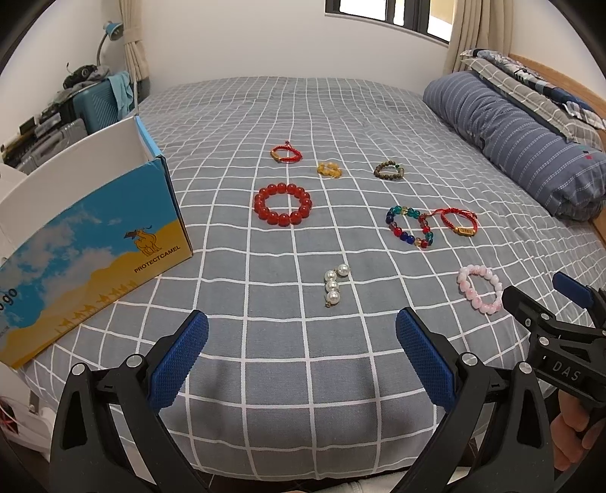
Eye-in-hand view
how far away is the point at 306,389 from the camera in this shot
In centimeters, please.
14.7 cm.
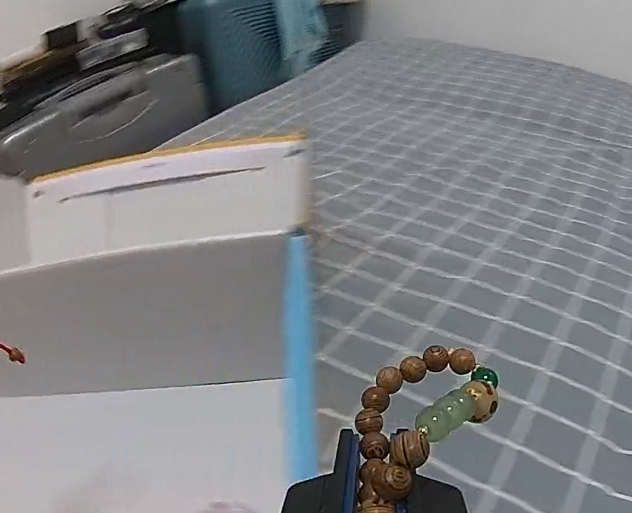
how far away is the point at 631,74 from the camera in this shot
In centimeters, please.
80.3 cm.
